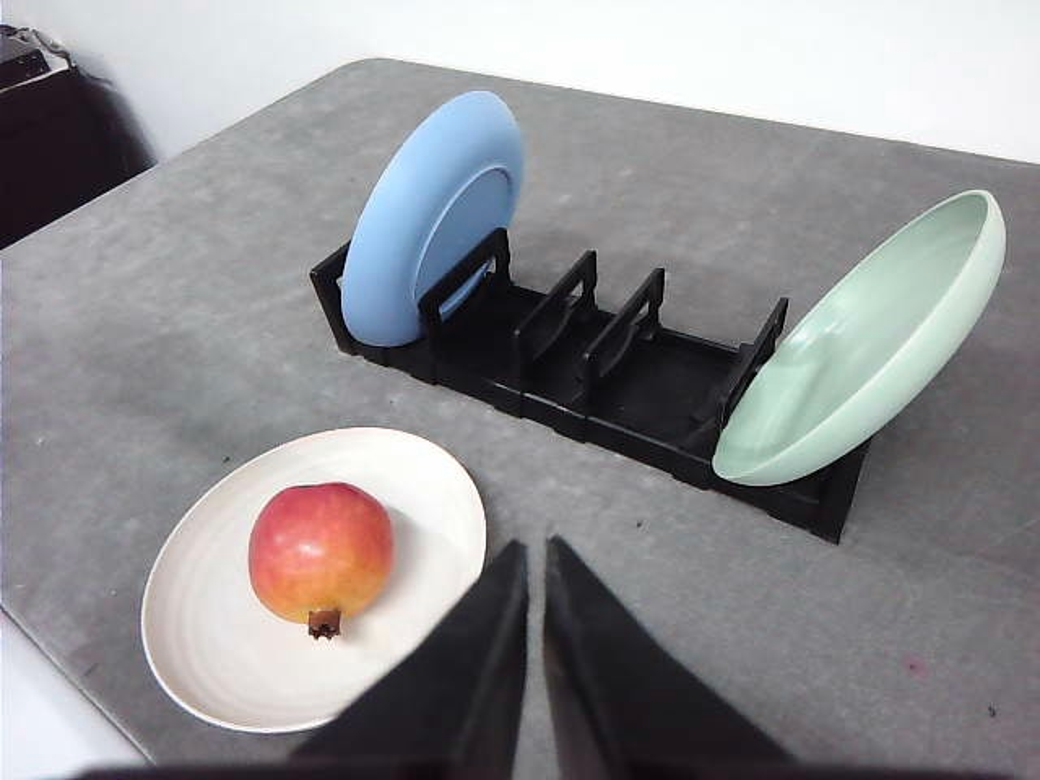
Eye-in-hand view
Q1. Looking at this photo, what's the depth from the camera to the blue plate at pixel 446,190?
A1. Depth: 0.466 m.

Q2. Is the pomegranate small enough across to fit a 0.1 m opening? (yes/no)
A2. yes

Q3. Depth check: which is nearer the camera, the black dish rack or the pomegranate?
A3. The pomegranate.

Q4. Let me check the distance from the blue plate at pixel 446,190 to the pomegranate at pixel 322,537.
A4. Somewhere around 0.225 m.

